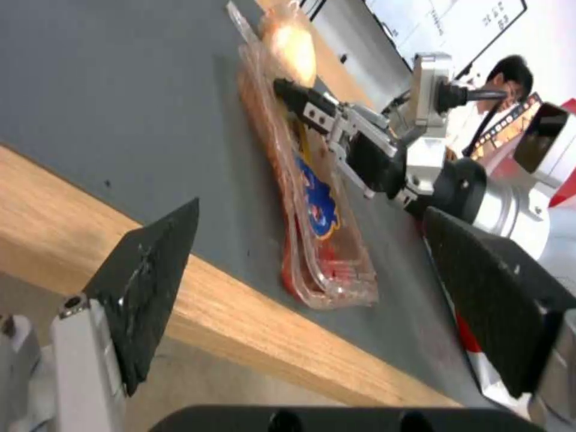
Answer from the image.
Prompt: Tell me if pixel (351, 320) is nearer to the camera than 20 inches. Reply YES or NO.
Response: YES.

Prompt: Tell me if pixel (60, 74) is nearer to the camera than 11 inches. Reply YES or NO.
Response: YES.

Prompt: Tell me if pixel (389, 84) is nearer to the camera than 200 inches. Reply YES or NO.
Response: YES.

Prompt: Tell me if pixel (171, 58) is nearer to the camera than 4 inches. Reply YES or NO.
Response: NO.

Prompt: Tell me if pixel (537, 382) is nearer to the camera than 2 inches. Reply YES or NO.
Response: NO.

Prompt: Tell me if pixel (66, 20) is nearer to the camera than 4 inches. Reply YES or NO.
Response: NO.

